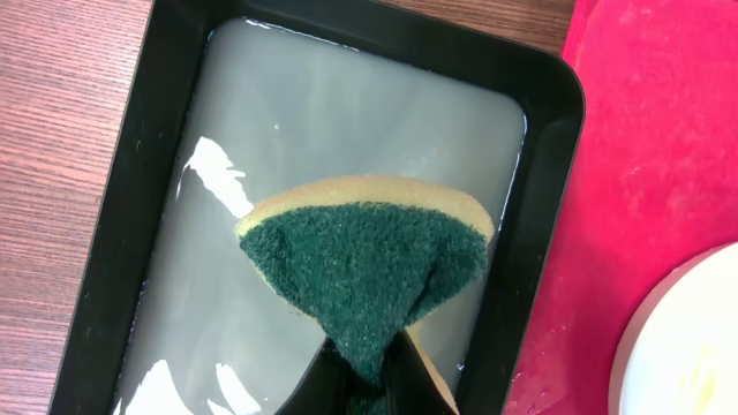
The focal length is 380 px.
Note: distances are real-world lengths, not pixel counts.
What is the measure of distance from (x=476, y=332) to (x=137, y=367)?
0.582 ft

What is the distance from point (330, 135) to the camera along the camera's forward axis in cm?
19.4

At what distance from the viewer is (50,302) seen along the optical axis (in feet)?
0.63

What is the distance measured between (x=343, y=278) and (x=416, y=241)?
1.6 cm

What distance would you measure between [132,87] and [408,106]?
0.410 feet

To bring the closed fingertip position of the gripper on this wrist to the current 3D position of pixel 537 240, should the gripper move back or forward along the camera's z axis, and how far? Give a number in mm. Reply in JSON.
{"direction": "forward", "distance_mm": 72}

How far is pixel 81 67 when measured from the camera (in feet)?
0.63

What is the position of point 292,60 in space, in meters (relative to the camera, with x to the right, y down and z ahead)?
(-0.040, -0.076, 0.192)

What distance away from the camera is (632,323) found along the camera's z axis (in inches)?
7.99

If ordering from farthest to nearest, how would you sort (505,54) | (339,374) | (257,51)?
(257,51), (505,54), (339,374)

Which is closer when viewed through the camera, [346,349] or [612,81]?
[346,349]

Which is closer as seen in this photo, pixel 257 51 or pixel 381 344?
pixel 381 344

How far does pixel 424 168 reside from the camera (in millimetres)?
195

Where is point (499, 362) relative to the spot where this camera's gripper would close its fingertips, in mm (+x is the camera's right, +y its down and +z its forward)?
(61, 37, 75)

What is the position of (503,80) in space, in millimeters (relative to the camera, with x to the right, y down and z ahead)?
(66, -64, 185)

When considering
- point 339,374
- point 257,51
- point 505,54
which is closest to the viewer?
point 339,374

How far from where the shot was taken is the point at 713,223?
20.4 cm

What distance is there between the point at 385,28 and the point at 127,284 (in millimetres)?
172

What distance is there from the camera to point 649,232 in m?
0.20

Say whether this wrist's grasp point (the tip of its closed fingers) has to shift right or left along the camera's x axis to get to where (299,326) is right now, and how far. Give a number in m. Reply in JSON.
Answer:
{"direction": "left", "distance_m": 0.036}

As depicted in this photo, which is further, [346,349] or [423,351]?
[423,351]

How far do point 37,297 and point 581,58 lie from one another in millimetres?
313

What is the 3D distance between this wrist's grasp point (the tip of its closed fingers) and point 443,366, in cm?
12.2

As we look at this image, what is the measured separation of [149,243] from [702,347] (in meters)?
0.30

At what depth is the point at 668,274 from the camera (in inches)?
8.02

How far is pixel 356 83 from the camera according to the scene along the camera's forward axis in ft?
0.64

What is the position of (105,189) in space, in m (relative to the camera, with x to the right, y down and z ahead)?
(-0.107, -0.008, 0.151)
